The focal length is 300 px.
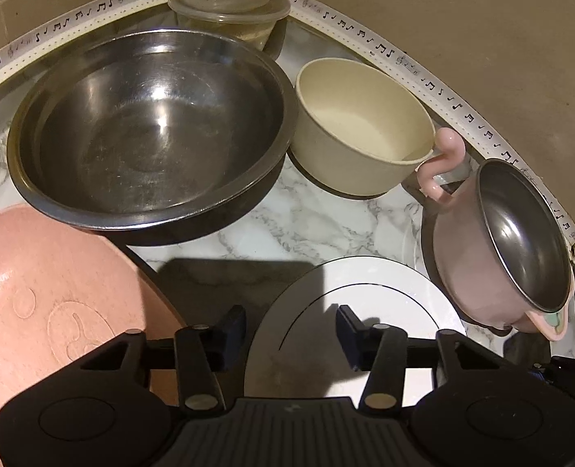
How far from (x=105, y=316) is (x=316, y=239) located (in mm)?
142

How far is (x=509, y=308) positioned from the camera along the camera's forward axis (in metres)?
0.154

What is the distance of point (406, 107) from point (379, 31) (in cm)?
8.2

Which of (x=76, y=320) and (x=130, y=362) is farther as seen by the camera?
(x=76, y=320)

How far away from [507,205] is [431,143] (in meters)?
0.098

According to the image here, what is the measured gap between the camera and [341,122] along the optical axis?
263 mm

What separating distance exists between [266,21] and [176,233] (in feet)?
0.615

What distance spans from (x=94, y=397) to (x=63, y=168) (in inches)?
6.78

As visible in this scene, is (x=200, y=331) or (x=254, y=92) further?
(x=254, y=92)

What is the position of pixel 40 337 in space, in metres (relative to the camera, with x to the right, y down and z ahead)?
(-0.146, 0.060, 0.128)

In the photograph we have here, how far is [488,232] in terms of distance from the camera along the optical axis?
0.493ft

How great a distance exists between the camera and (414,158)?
0.226 metres

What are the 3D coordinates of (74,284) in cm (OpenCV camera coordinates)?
(-12.2, 2.8, 14.2)

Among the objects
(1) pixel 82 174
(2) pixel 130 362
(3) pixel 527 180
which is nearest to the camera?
(2) pixel 130 362

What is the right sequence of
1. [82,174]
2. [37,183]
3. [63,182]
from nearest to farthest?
[37,183], [63,182], [82,174]

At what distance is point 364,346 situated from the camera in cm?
10.3

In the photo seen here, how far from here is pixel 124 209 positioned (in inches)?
7.07

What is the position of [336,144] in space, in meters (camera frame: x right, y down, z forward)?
(0.029, -0.054, 0.176)

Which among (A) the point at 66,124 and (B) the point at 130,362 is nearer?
(B) the point at 130,362

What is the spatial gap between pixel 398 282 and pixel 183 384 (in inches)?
6.46

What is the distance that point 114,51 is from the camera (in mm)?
182

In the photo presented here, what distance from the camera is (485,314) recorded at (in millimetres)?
175

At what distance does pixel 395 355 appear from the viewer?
7.9 centimetres
